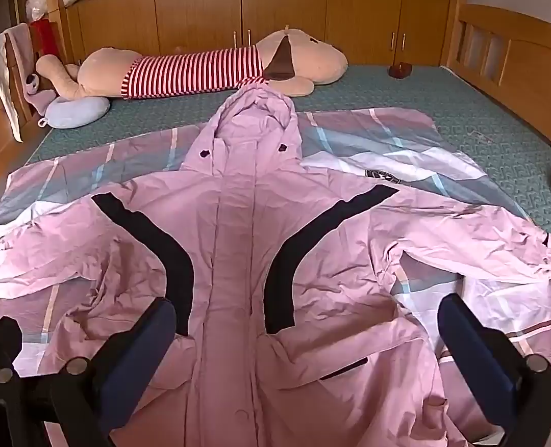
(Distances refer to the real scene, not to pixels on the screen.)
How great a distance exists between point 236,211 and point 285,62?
2.235ft

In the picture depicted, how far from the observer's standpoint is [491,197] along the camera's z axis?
0.59 metres

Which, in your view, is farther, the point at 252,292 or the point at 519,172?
the point at 519,172

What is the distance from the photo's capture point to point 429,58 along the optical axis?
135.3 cm

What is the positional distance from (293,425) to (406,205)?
435 millimetres

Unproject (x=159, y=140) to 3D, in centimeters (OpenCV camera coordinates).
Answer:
(-33.7, -23.1, 83.5)

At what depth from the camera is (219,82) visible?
104.6 cm

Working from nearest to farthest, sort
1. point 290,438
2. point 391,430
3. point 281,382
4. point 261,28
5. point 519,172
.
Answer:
point 391,430 < point 290,438 < point 281,382 < point 519,172 < point 261,28

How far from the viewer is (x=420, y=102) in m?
1.03

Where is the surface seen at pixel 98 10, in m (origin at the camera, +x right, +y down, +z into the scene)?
(-0.822, -0.914, 0.986)

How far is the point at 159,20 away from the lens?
1.09 m

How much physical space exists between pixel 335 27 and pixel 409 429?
4.876ft

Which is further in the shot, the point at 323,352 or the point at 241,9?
the point at 241,9

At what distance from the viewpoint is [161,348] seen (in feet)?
0.32

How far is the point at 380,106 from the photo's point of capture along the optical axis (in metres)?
0.98

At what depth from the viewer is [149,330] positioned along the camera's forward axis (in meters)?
0.09

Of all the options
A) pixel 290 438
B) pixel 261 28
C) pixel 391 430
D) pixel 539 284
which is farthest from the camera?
pixel 261 28

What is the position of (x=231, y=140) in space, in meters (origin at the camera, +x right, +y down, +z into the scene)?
(-0.103, -0.188, 0.696)

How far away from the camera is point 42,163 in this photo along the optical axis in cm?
78.2

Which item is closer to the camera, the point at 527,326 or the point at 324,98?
the point at 527,326

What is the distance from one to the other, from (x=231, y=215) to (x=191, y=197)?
9.9cm

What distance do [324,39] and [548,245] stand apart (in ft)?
4.13

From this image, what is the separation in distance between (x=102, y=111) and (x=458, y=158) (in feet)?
3.89
